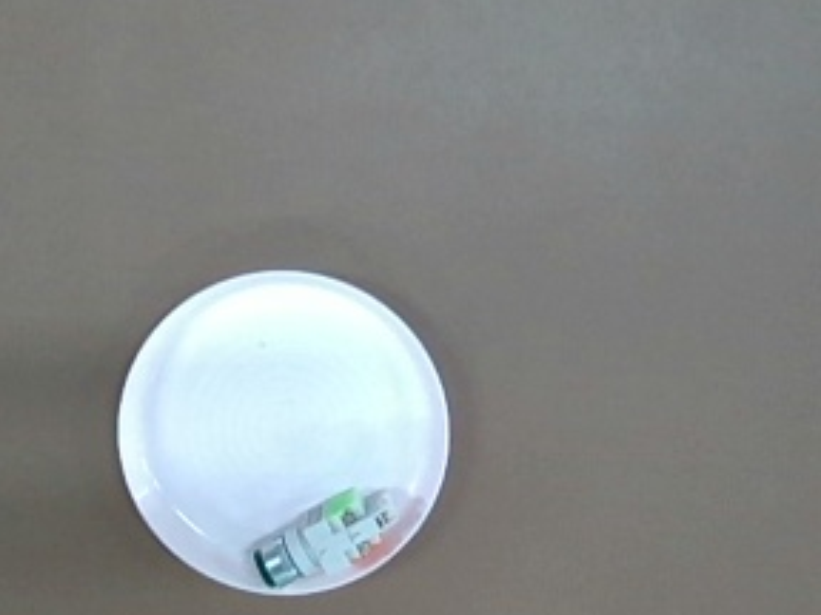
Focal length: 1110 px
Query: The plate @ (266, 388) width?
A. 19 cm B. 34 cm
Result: A. 19 cm
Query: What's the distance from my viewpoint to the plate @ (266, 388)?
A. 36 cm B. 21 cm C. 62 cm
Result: C. 62 cm
